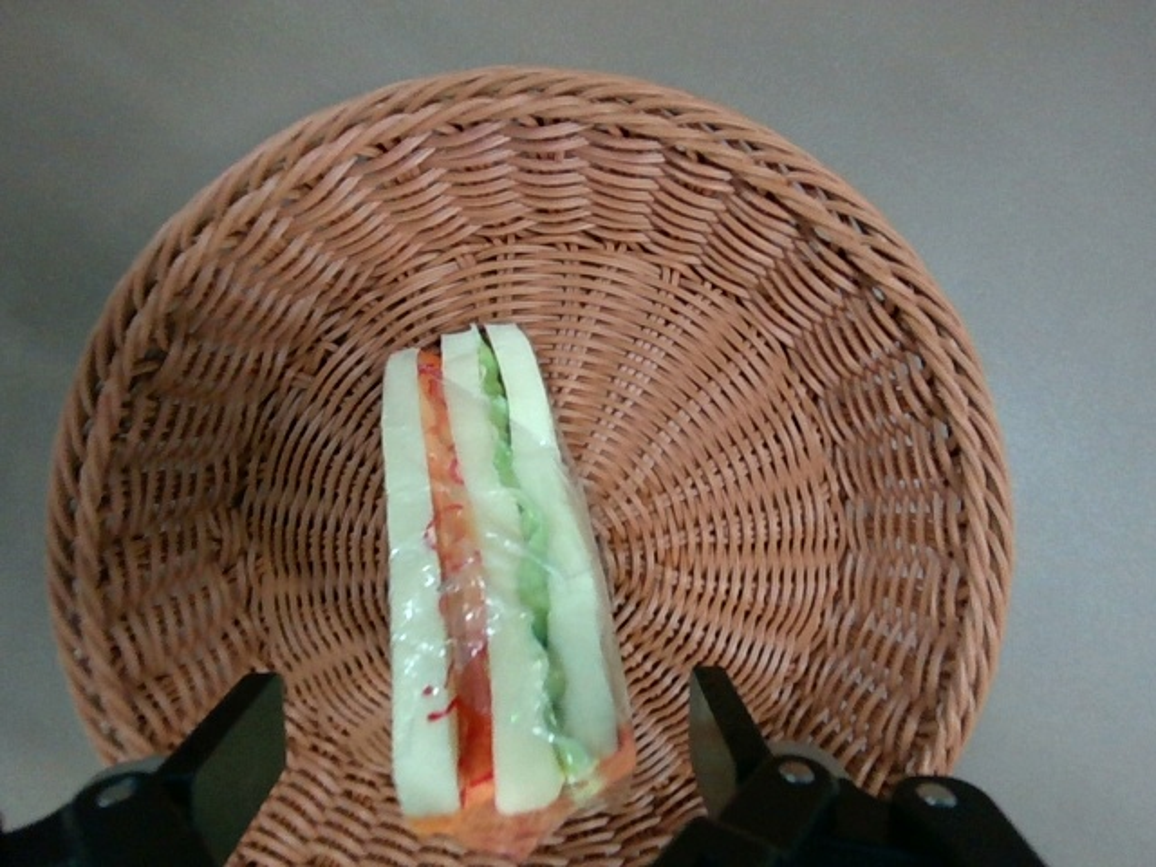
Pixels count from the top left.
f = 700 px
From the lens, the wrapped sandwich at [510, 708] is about 149 mm away.
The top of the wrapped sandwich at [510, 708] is 125 mm above the table.
